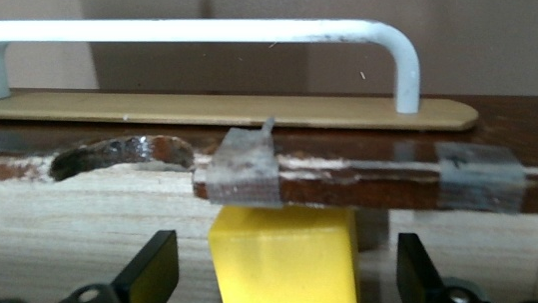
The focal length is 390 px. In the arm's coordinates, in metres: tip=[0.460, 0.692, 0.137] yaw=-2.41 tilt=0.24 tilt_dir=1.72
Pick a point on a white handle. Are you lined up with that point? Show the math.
White handle: at (47, 30)
Where the gripper would land: (291, 243)
Offset right in the picture ≈ -0.081 m
Offset up in the picture ≈ 0.091 m
Picture right, in the arm's axes = (cos(yaw), sin(yaw)) = (cos(-2.41), sin(-2.41)) = (-0.744, -0.668)
Picture up, in the arm's axes = (-sin(yaw), cos(yaw)) = (0.668, -0.744)
Move = offset right · picture right + offset up · picture up = -0.081 · (-0.744, -0.668) + 0.091 · (0.668, -0.744) = (0.121, -0.014) m
Goal = tip + move = (0.460, 0.692) + (0.121, -0.014) = (0.581, 0.678) m
Distance to move = √(0.121² + (-0.014)²) = 0.122 m
Lined up (within 0.02 m)? 0.122 ≥ 0.02, so no
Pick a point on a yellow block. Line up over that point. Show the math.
Yellow block: at (286, 266)
Where the gripper would land: (291, 243)
Offset right in the picture ≈ 0.004 m
Offset up in the picture ≈ 0.014 m, after correcting for the viewing angle (in raw pixels, the point is below the landing spot)
Picture right, in the arm's axes = (cos(yaw), sin(yaw)) = (cos(-2.41), sin(-2.41)) = (-0.744, -0.668)
Picture up, in the arm's axes = (-sin(yaw), cos(yaw)) = (0.668, -0.744)
Move = offset right · picture right + offset up · picture up = 0.004 · (-0.744, -0.668) + 0.014 · (0.668, -0.744) = (0.006, -0.013) m
Goal = tip + move = (0.460, 0.692) + (0.006, -0.013) = (0.466, 0.679) m
Distance to move = √(0.006² + (-0.013)²) = 0.014 m
Already lined up (within 0.02 m)? 0.014 < 0.02, so yes
